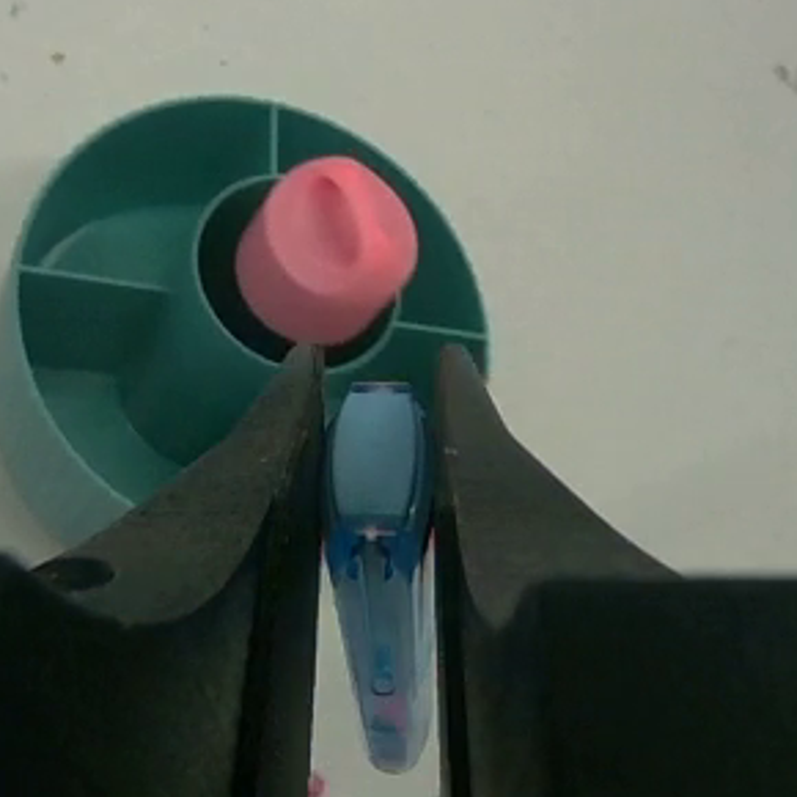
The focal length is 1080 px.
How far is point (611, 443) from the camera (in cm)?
47.3
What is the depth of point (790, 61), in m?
0.67
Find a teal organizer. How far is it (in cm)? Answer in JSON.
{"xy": [133, 353], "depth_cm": 32.5}
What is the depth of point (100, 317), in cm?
31.0
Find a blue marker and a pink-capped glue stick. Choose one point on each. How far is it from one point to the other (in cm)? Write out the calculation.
Blue marker: pixel (377, 449), depth ≈ 12.4 cm
Pink-capped glue stick: pixel (328, 248), depth ≈ 26.7 cm
Gap in the image plane ≈ 3.1 cm
Depth gap = 26.7 - 12.4 = 14.3 cm
Straight-line distance = √(gap in the image plane² + depth gap²) = √(3.1² + 14.3²) = 14.6 cm
